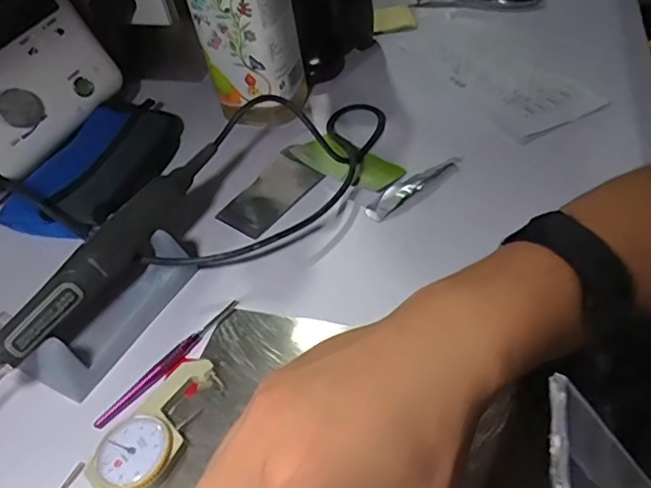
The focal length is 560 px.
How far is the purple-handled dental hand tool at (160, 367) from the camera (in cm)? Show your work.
Opposite edges: (93, 427), (237, 304)
Real size parallel to the image plane ≈ 11.1 cm
Size in the image = √((237 − 93)² + (427 − 304)²) = 189 px
Depth = focal length × real size ÷ size in the image = 560 × 11.1 ÷ 189 = 32.9 cm
